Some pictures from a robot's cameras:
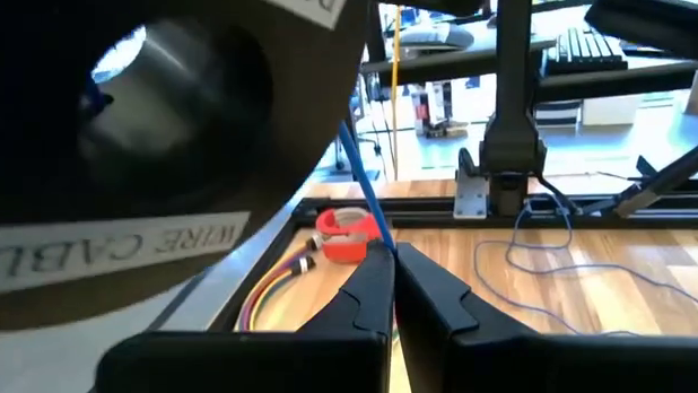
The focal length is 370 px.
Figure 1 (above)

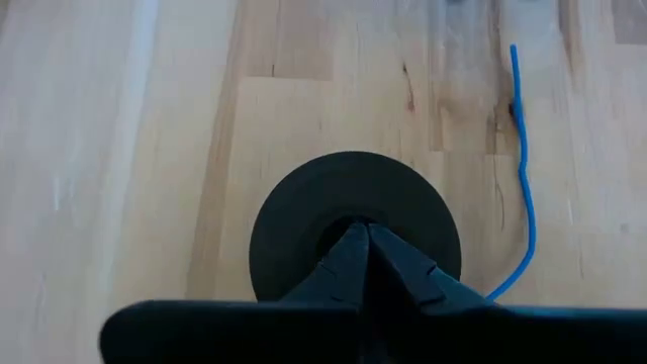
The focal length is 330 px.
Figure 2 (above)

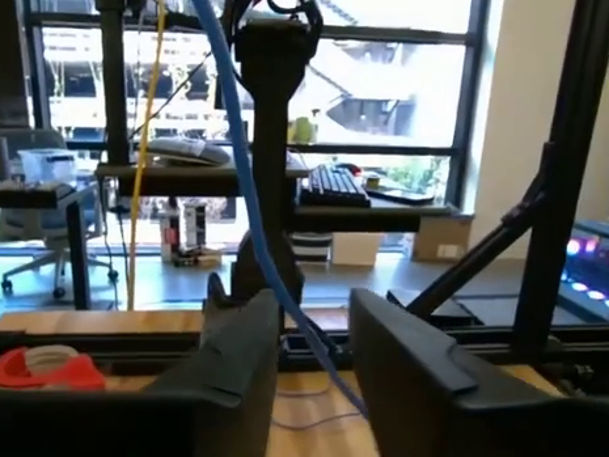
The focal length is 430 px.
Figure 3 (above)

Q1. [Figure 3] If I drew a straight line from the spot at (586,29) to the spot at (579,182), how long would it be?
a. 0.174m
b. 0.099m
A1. a.

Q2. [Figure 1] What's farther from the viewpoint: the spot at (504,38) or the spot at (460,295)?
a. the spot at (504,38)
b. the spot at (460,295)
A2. a.

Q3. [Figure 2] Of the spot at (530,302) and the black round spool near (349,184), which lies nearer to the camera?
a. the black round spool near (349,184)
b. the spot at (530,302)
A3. a.

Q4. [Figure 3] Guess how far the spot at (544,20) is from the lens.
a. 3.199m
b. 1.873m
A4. a.

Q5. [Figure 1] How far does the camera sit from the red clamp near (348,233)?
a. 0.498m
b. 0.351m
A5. a.

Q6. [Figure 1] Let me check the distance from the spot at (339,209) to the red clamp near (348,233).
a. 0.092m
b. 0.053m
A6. b.

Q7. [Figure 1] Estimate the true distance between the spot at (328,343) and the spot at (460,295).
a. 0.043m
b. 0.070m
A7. a.

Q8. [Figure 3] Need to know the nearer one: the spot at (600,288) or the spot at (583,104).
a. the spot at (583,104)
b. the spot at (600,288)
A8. a.

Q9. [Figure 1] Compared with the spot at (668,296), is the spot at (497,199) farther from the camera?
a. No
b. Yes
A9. b.

